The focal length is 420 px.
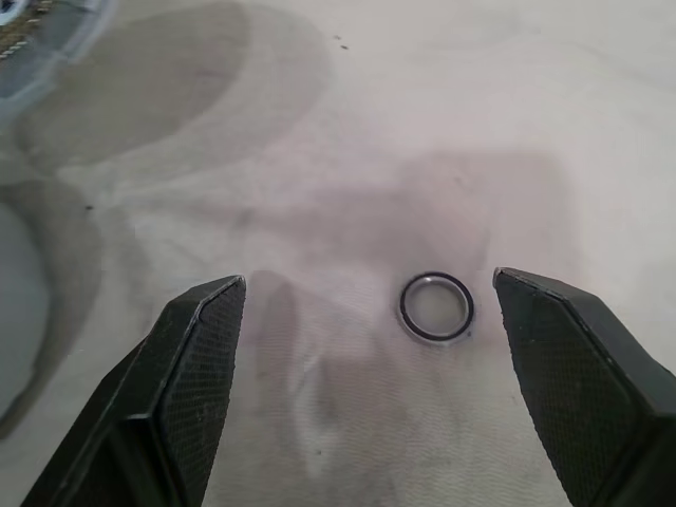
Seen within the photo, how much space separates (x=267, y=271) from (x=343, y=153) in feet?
0.169

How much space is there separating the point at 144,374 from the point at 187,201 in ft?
0.291

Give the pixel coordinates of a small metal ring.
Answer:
(437, 306)

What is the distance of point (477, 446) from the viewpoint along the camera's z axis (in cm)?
10.3

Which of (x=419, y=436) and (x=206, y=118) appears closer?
(x=419, y=436)

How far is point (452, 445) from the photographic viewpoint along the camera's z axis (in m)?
0.103

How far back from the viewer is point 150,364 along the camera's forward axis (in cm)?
6.4

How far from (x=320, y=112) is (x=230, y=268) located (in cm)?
7.0

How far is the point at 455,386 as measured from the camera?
4.31 inches

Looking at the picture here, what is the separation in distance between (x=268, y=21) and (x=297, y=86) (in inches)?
1.64

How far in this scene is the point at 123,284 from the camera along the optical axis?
128 mm

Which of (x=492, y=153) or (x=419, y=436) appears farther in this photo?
(x=492, y=153)

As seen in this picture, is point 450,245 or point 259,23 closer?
point 450,245

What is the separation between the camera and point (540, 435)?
0.257ft

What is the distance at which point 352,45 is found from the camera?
174mm

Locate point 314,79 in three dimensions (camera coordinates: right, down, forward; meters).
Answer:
(-0.007, -0.069, 0.166)

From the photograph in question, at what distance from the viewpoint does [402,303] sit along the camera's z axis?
0.121 metres

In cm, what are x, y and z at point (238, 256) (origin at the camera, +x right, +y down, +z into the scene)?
(-2.9, 0.1, 13.0)
